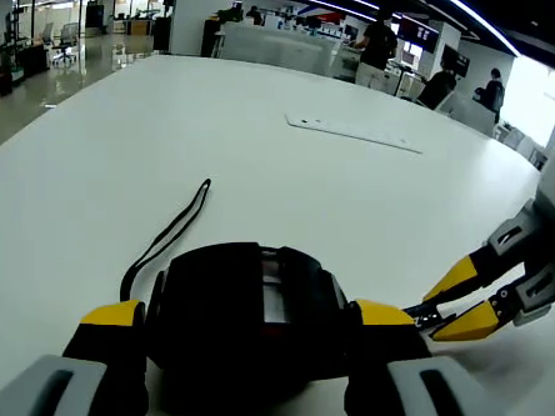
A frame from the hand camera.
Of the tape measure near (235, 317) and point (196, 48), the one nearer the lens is the tape measure near (235, 317).
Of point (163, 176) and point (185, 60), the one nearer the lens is point (163, 176).
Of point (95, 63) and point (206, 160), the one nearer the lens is point (206, 160).
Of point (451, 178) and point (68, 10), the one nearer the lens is point (451, 178).
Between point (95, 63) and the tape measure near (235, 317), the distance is 4.929 m.
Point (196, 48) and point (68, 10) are 3.224 m apart.
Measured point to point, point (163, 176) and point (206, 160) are 0.060 m apart.
